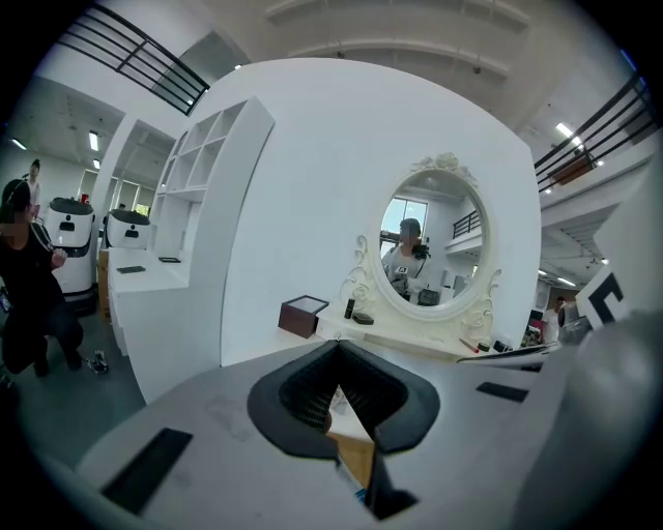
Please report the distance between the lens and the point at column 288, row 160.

About 76.6 centimetres.

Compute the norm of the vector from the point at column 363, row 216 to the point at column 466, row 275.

About 49.8 centimetres.

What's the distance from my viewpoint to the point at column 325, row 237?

About 69.6 centimetres.

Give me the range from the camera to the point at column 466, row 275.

About 52.2 centimetres.

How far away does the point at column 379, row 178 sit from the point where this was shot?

About 62.9 centimetres.

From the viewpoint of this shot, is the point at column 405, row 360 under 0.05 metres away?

No.

